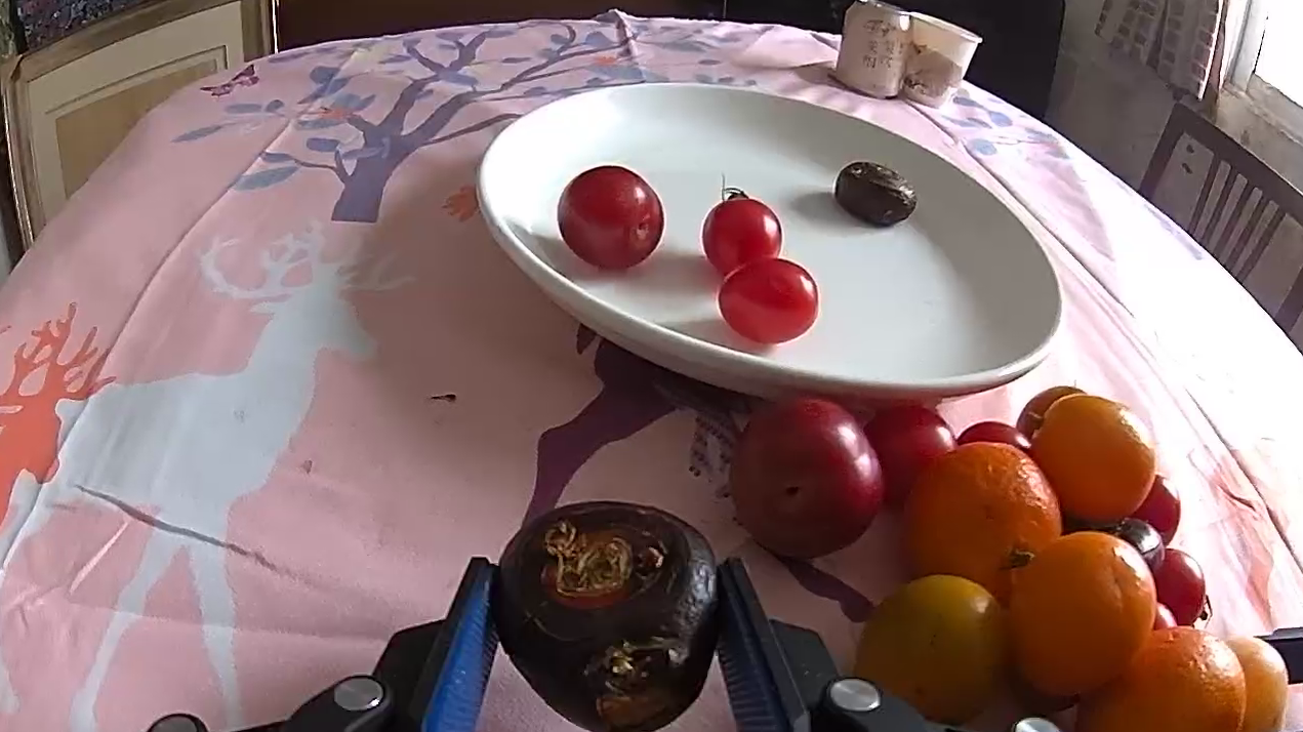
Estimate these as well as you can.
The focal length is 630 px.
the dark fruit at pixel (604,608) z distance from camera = 10cm
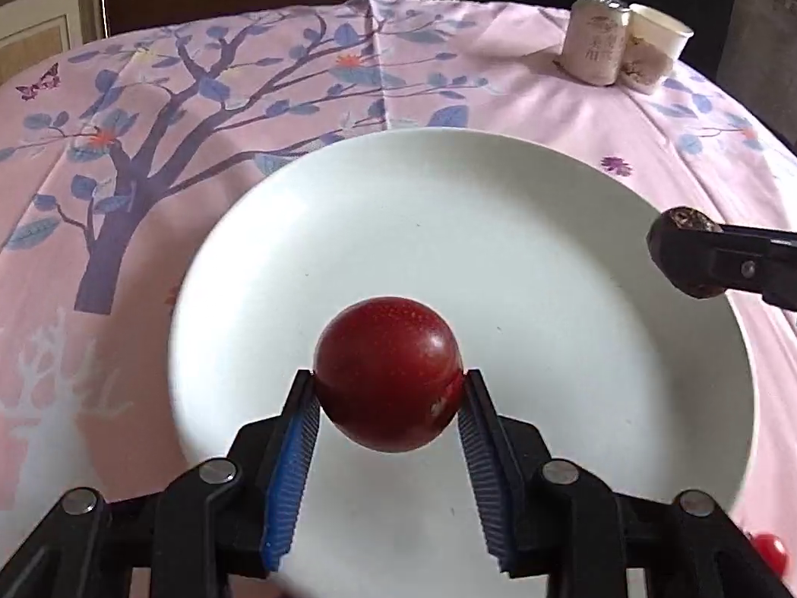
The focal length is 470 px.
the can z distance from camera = 38cm
